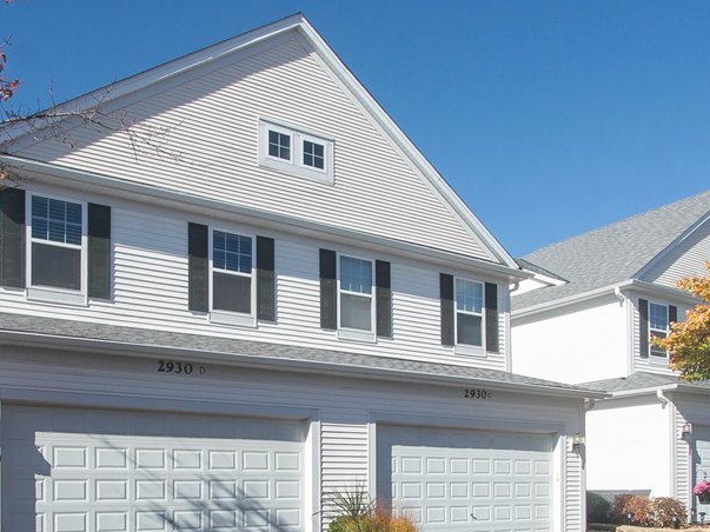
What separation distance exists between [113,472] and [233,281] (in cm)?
436

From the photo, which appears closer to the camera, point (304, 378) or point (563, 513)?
point (304, 378)

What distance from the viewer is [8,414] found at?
1126 cm

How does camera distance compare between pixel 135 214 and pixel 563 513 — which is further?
pixel 563 513

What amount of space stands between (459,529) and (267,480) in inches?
175

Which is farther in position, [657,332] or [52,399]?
[657,332]

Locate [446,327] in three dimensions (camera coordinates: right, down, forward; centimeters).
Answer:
(187, 130, 1836)

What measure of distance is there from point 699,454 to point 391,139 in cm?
1268

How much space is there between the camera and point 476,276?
1921 centimetres

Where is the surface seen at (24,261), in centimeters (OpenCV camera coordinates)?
(-501, -7, 1262)

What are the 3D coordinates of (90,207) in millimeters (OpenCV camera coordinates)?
(-4246, -940, 13516)

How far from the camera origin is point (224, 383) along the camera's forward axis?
44.0 ft

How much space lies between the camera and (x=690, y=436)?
23669mm

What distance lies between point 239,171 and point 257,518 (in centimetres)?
618

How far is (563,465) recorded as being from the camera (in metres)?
18.4

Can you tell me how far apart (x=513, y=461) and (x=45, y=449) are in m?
9.85

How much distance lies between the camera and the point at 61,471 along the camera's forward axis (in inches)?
455

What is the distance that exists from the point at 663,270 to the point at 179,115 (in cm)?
1571

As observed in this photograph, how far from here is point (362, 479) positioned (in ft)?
49.1

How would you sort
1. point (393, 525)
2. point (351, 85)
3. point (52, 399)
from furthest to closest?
point (351, 85)
point (393, 525)
point (52, 399)

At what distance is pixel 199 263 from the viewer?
14.7 metres

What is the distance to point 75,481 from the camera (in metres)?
11.7

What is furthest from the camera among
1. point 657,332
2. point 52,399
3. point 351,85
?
point 657,332
